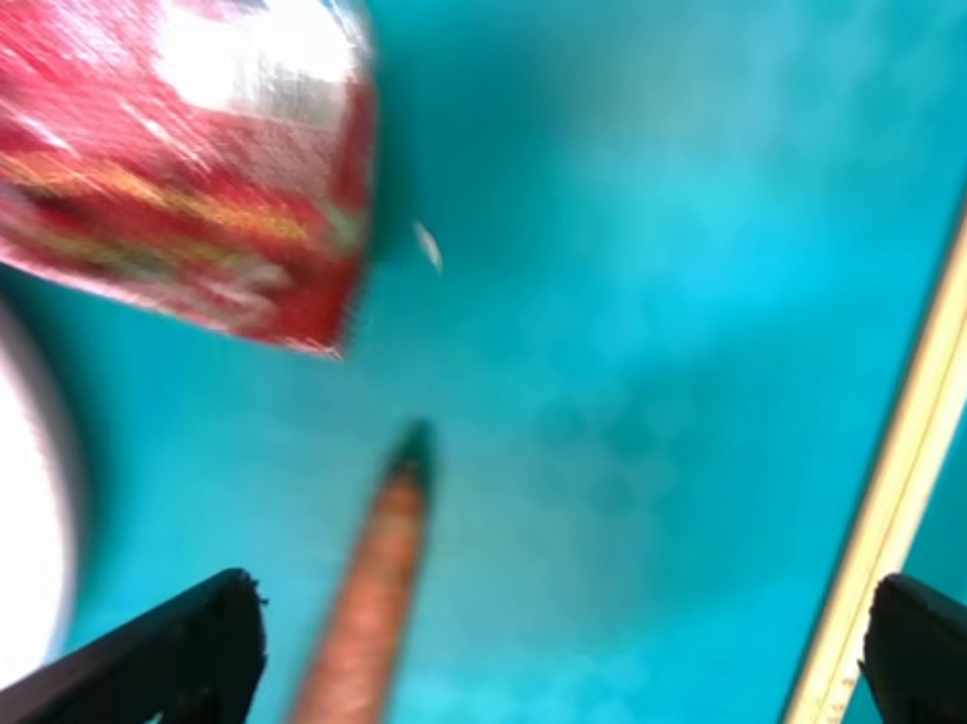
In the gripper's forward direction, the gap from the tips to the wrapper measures 2.7 inches.
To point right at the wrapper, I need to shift 3.3 inches left and 2.3 inches up.
